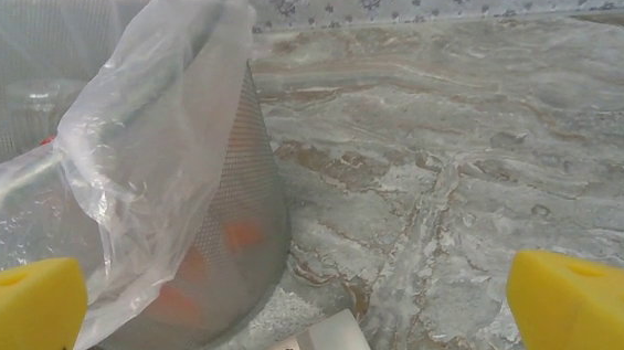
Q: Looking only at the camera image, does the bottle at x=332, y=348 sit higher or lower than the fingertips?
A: Lower.
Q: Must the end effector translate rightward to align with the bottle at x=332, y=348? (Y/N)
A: Y.
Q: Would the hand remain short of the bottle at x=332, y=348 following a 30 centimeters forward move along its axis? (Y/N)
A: N.
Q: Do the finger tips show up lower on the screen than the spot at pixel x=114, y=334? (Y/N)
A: N.
